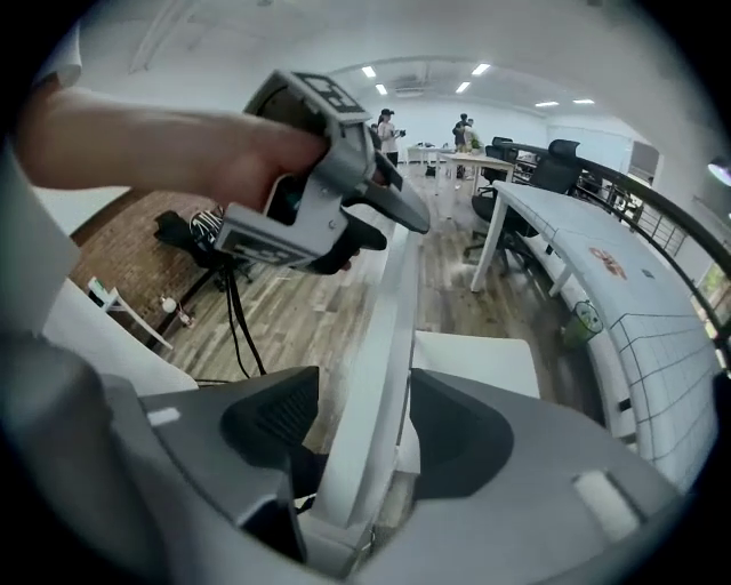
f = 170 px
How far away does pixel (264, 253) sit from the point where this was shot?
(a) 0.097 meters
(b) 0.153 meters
(a) 0.097 meters
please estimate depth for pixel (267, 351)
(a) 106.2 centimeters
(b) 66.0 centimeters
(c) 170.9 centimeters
(a) 106.2 centimeters
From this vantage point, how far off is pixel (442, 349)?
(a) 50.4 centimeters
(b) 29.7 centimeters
(a) 50.4 centimeters
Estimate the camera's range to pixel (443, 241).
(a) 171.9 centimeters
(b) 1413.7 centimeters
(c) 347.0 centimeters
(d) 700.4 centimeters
(a) 171.9 centimeters
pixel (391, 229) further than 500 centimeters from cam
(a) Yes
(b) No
(b) No
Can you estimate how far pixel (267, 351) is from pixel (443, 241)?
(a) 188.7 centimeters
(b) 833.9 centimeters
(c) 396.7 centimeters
(a) 188.7 centimeters
